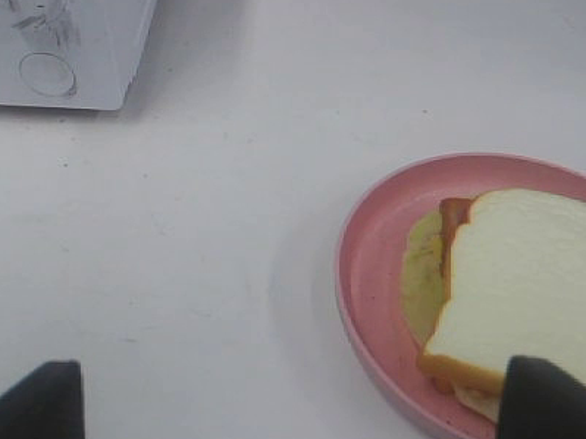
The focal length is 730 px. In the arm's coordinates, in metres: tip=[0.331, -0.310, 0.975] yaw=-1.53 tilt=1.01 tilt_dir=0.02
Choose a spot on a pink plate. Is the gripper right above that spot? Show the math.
Pink plate: at (378, 223)
Where the gripper would land: below the picture
Offset right in the picture ≈ 0.071 m
Offset up in the picture ≈ 0.225 m
Picture right, in the arm's axes = (cos(yaw), sin(yaw)) = (cos(-1.53), sin(-1.53)) = (0.041, -0.999)
Picture up, in the arm's axes = (-sin(yaw), cos(yaw)) = (0.999, 0.041)
Move = offset right · picture right + offset up · picture up = 0.071 · (0.041, -0.999) + 0.225 · (0.999, 0.041) = (0.228, -0.062) m
Target = tip + move = (0.331, -0.310) + (0.228, -0.062) = (0.559, -0.372) m
Distance to move = √(0.228² + (-0.062)²) = 0.236 m
Lined up (within 0.02 m)? 0.236 ≥ 0.02, so no
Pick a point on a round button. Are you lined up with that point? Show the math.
Round button: at (46, 72)
Where the gripper would land: below the picture
Offset right in the picture ≈ -0.149 m
Offset up in the picture ≈ 0.333 m
Picture right, in the arm's axes = (cos(yaw), sin(yaw)) = (cos(-1.53), sin(-1.53)) = (0.041, -0.999)
Picture up, in the arm's axes = (-sin(yaw), cos(yaw)) = (0.999, 0.041)
Move = offset right · picture right + offset up · picture up = -0.149 · (0.041, -0.999) + 0.333 · (0.999, 0.041) = (0.327, 0.163) m
Target = tip + move = (0.331, -0.310) + (0.327, 0.163) = (0.658, -0.147) m
Distance to move = √(0.327² + 0.163²) = 0.365 m
Lined up (within 0.02 m)? 0.365 ≥ 0.02, so no
